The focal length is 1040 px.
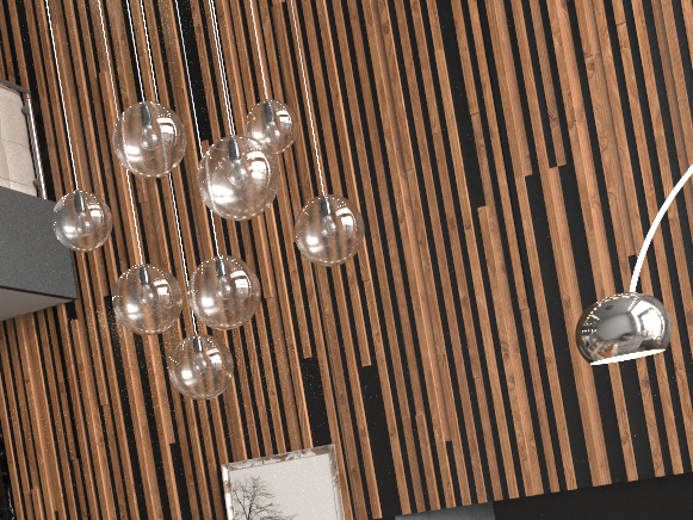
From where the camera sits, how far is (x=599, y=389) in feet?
17.5

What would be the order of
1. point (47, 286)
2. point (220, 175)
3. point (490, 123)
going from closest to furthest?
1. point (220, 175)
2. point (490, 123)
3. point (47, 286)

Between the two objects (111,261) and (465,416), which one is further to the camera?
(111,261)

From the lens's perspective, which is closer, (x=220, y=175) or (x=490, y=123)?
(x=220, y=175)

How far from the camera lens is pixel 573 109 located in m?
5.54

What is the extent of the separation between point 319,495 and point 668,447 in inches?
72.6

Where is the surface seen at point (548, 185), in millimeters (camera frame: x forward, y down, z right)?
(5540, -351, 1002)

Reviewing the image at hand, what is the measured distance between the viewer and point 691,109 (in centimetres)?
538

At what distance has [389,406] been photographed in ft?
18.7

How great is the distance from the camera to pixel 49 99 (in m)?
6.81

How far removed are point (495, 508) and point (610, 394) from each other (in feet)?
3.36

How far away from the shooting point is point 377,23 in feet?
19.8

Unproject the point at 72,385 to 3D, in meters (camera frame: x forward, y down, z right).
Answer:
(6.46, 0.77, -1.72)

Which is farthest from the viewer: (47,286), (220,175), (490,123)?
(47,286)

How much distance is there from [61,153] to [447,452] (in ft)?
10.1

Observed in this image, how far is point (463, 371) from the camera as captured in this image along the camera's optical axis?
558 cm

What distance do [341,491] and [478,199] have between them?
5.63 ft

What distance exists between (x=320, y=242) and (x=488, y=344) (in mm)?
2184

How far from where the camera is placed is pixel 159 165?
10.5 feet

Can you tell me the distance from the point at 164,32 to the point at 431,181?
76.1 inches

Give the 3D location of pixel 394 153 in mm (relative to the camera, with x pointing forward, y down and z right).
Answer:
(5867, -549, 247)

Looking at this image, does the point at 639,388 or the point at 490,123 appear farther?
the point at 490,123

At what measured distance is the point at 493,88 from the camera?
5.75 m
